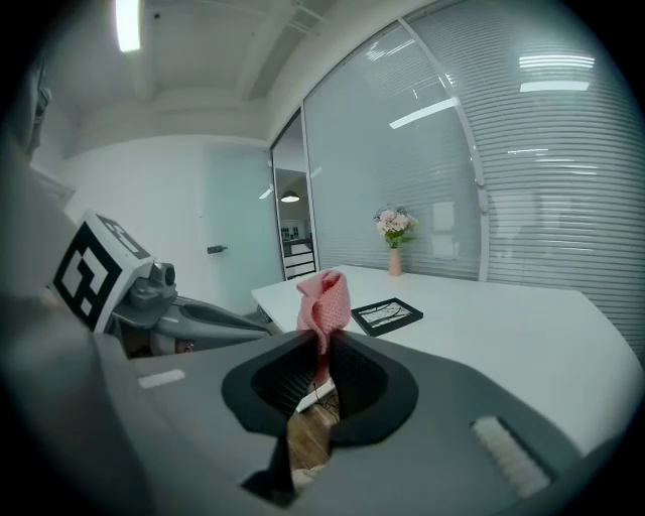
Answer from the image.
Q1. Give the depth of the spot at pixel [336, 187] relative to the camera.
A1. It's 39.7 in away.

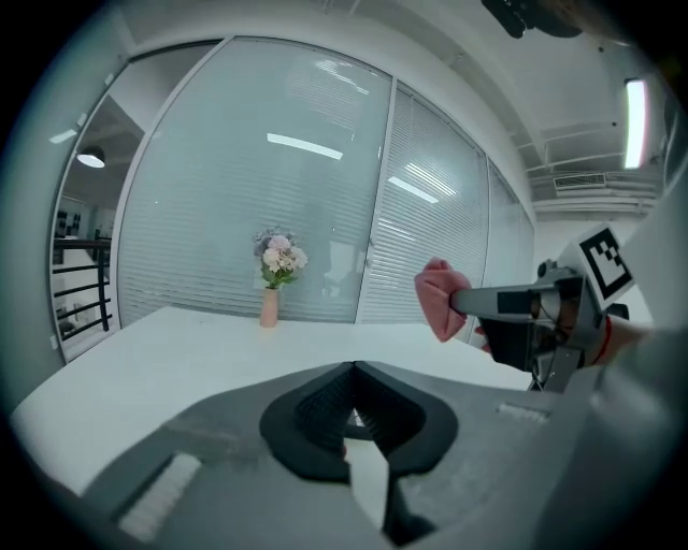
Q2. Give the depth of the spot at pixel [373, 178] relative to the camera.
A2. It's 26.3 in away.

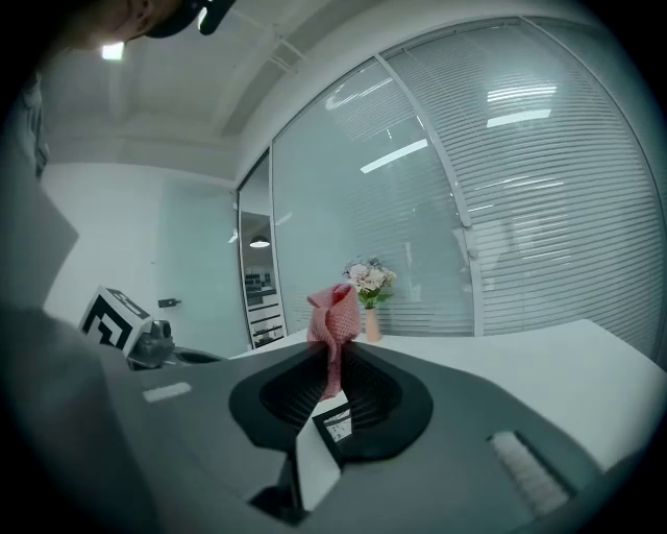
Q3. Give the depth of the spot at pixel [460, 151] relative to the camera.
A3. It's 15.7 in away.

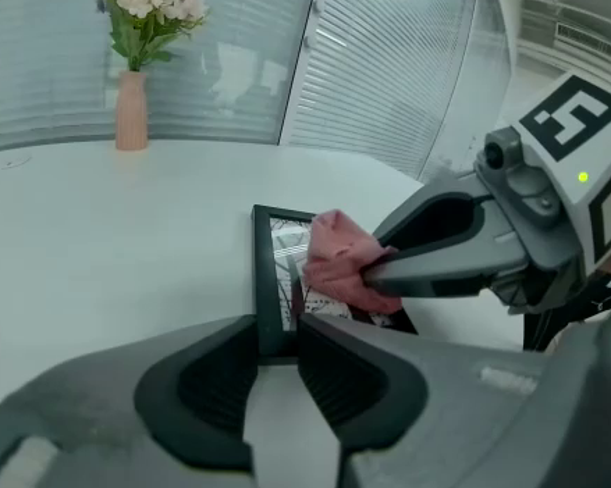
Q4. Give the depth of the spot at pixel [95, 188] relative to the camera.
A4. It's 6.3 in away.

